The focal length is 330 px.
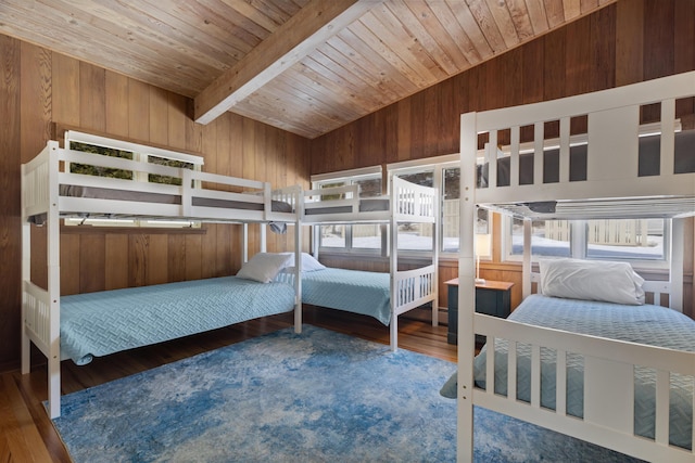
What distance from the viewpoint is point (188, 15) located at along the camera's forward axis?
2.43 metres

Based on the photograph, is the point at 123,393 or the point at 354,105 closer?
the point at 123,393

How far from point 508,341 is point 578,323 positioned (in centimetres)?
88

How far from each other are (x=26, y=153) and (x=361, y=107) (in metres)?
3.27

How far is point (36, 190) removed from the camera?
216 centimetres

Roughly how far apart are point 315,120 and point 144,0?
2370 mm

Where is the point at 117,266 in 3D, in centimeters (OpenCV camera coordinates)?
(-219, 33, 311)

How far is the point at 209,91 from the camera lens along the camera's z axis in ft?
11.1

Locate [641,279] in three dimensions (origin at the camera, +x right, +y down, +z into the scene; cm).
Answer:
(228, 37, 253)

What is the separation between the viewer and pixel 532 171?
1.35 meters

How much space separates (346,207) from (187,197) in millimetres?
1447

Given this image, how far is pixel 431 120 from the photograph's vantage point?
12.3 feet

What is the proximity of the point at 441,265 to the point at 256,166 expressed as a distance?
2.65 meters

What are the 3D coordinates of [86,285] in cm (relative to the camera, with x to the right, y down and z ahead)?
(-234, 49, 292)

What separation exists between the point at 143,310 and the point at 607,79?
418 cm

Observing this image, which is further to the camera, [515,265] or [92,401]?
[515,265]

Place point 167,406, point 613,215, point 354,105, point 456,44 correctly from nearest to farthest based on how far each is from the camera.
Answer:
point 167,406 < point 613,215 < point 456,44 < point 354,105

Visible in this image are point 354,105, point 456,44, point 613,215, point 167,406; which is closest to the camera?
point 167,406

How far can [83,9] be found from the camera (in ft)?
7.49

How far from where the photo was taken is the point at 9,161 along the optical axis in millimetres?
2521

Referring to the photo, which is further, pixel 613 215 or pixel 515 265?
pixel 515 265

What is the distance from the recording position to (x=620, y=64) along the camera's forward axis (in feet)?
9.07

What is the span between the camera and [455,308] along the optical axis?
3094 millimetres
